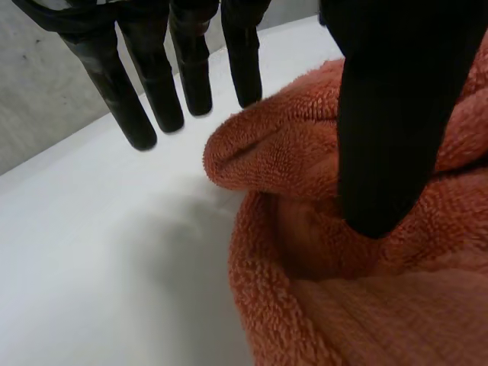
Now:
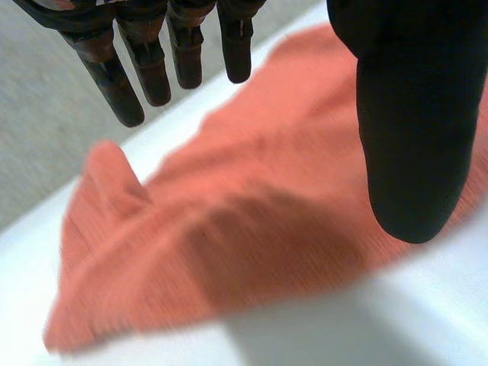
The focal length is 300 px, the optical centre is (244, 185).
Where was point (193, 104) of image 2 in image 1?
[68, 148]
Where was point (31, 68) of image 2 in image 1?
out of view
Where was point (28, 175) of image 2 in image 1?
out of view
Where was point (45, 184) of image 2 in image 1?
out of view
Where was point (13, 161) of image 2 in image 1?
out of view
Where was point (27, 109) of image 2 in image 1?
out of view
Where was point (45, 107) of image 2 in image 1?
out of view
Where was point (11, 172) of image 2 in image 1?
out of view
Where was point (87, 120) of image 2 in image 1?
out of view
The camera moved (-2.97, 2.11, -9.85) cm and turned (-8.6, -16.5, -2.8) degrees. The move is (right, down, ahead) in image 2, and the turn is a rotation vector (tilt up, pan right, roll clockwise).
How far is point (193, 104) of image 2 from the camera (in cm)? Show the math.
Same point in image 1: (68, 148)
Lens distortion: small
Without the rotation = (68, 148) rotated by (8.6, 16.5, 2.8) degrees = (169, 102)
Disparity in x = 169 - 193 = -24 px
Pixels from centre = 169 - 244 = -75 px
Depth = (focal length * move right - pixels from centre * move ahead) / disparity = (300 * (-2.97) - (-75) * (-9.85)) / (-24) = (-891 - 738.75) / (-24) = -1629.75 / (-24) = 67.9 cm
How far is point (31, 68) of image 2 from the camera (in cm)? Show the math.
Same point in image 1: out of view, so can't triangulate
Depth ≈ 58.9 cm
